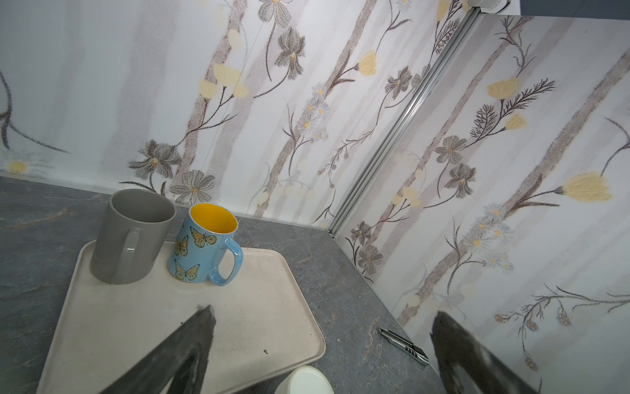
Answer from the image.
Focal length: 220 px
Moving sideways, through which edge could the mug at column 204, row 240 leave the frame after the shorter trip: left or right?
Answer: left
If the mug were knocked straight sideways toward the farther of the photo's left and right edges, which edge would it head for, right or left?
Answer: right
